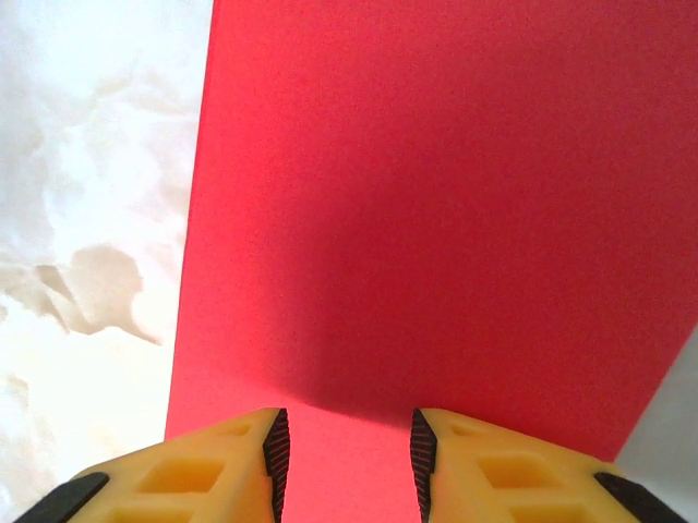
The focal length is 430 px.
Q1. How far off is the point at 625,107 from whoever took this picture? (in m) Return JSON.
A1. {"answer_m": 0.066}

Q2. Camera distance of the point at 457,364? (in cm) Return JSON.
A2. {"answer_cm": 8.7}

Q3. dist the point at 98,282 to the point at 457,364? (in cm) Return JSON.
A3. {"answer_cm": 9.6}

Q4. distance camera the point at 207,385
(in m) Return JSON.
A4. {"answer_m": 0.112}

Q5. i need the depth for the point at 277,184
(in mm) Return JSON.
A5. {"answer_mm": 90}

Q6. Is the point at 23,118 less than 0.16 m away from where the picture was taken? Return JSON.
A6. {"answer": true}

